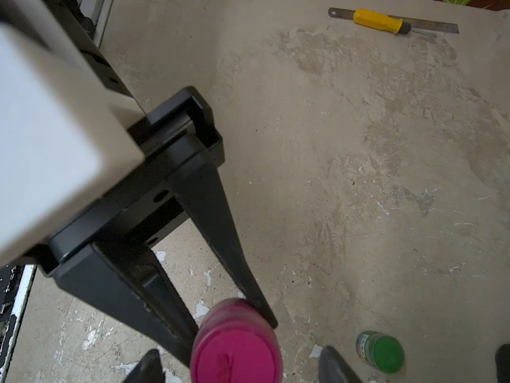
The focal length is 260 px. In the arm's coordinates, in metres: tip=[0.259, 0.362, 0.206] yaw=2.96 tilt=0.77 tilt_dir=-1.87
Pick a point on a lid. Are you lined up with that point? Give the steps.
Lid: pixel (236, 370)
Spot straight below the gripper: (241, 363)
Gap right in the image ~ -0.002 m
Gap up in the image ~ -0.001 m
Image right, in the arm's axes = (cos(yaw), sin(yaw)) = (cos(2.96), sin(2.96)) = (-0.984, 0.181)
Image up, in the arm's axes = (-sin(yaw), cos(yaw)) = (-0.181, -0.984)
Move = gap right * image right + gap up * image up = -0.002 * (-0.984, 0.181) + (-0.001) * (-0.181, -0.984) = (0.002, 0.001) m
Target = tip + move = (0.259, 0.362) + (0.002, 0.001) = (0.261, 0.363) m
Length of the move = sqrt(0.002**2 + 0.001**2) = 0.002 m
Lined up (within 0.02 m)? 0.002 < 0.02, so yes
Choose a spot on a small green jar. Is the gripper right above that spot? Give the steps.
Small green jar: pixel (382, 351)
Spot straight below the gripper: (241, 363)
Gap right in the image ~ 0.161 m
Gap up in the image ~ -0.022 m (measured parallel to the ground, though from here the point appears above the landing spot)
Image right, in the arm's axes = (cos(yaw), sin(yaw)) = (cos(2.96), sin(2.96)) = (-0.984, 0.181)
Image up, in the arm's axes = (-sin(yaw), cos(yaw)) = (-0.181, -0.984)
Move = gap right * image right + gap up * image up = 0.161 * (-0.984, 0.181) + (-0.022) * (-0.181, -0.984) = (-0.154, 0.051) m
Target = tip + move = (0.259, 0.362) + (-0.154, 0.051) = (0.105, 0.413) m
Length of the move = sqrt((-0.154)**2 + 0.051**2) = 0.162 m
Lined up (within 0.02 m)? 0.162 >= 0.02, so no
